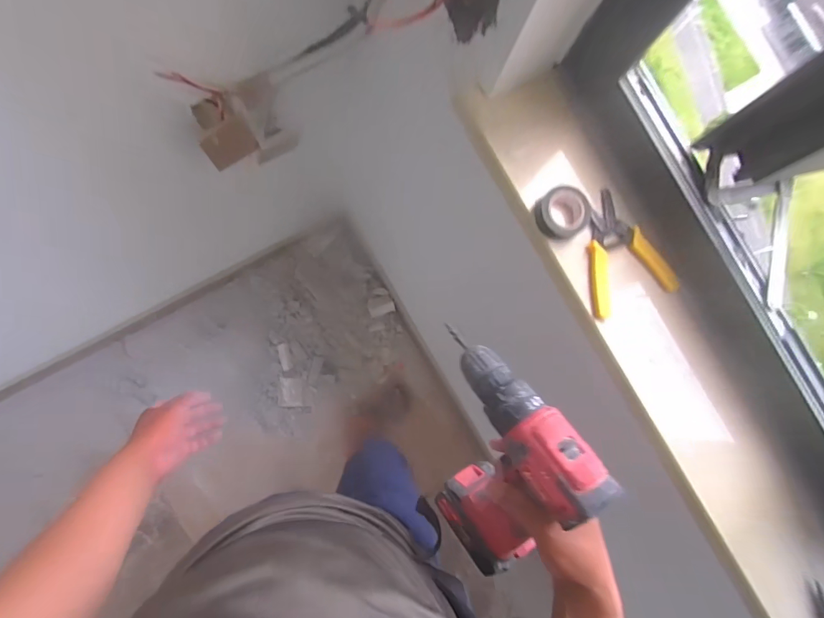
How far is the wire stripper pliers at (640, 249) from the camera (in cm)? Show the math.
Edge pixels: (604, 188), (604, 321)
Actual span parallel to the image plane: about 16.2 cm
Apparent span = 321 - 188 = 133 px
Focal length: about 410 px
Depth = focal length * actual span / apparent span = 410 * 16.2 / 133 = 49.9 cm
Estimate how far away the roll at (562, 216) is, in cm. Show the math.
Edge pixels: (538, 229), (586, 195)
Actual span parallel to the image plane: about 6.8 cm
Apparent span = sqrt((586 - 538)^2 + (229 - 195)^2) = 59 px
Depth = focal length * actual span / apparent span = 410 * 6.8 / 59 = 47.3 cm
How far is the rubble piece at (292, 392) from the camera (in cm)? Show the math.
Edge pixels: (291, 376), (291, 408)
Actual span parallel to the image plane: about 10.0 cm
Apparent span = 408 - 376 = 32 px
Depth = focal length * actual span / apparent span = 410 * 10.0 / 32 = 128.1 cm
